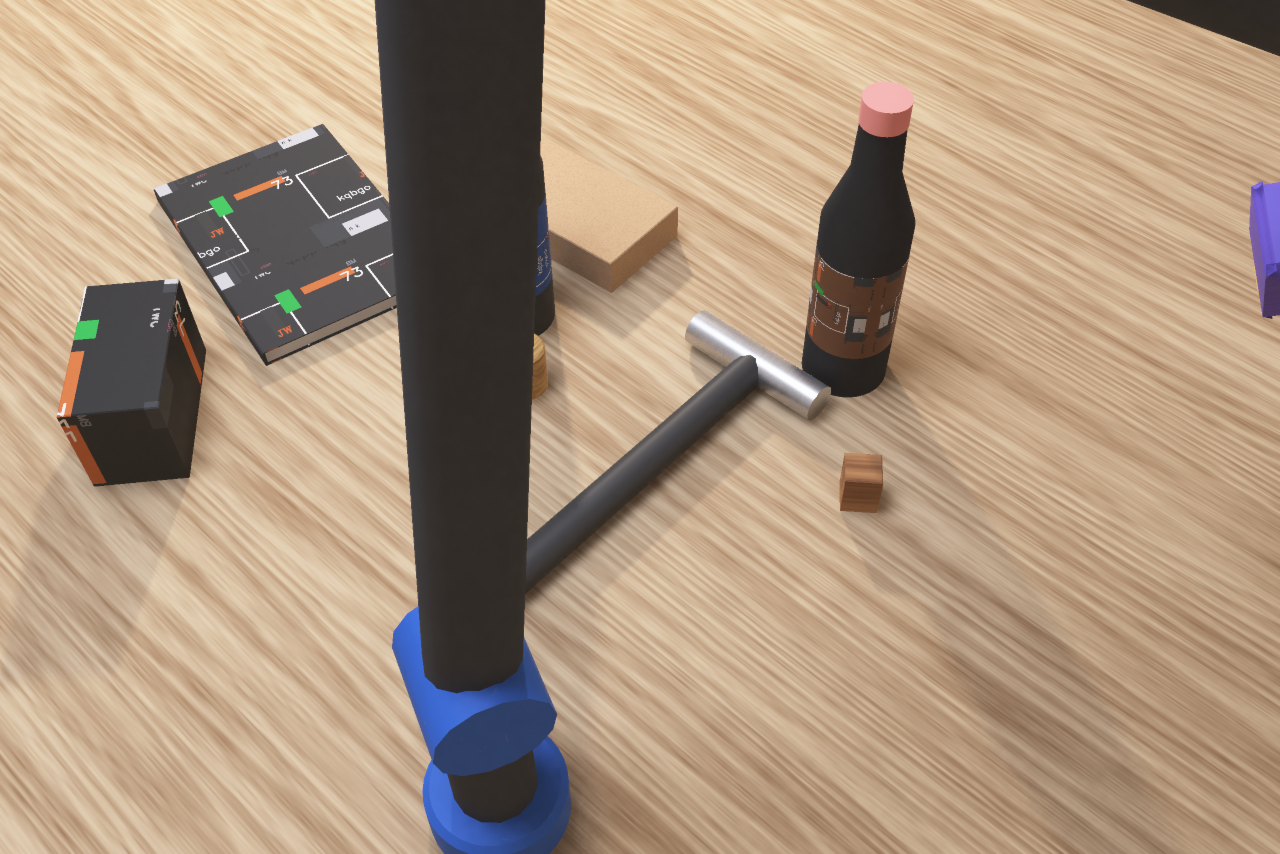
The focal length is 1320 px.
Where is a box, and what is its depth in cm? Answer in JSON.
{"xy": [601, 219], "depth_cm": 99.6}
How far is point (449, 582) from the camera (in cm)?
52.1
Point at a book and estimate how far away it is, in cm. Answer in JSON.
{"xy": [289, 240], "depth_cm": 101.0}
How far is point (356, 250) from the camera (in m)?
1.002
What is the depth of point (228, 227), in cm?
102.0
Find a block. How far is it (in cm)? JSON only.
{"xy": [861, 482], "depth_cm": 83.3}
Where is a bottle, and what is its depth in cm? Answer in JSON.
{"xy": [862, 252], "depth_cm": 81.6}
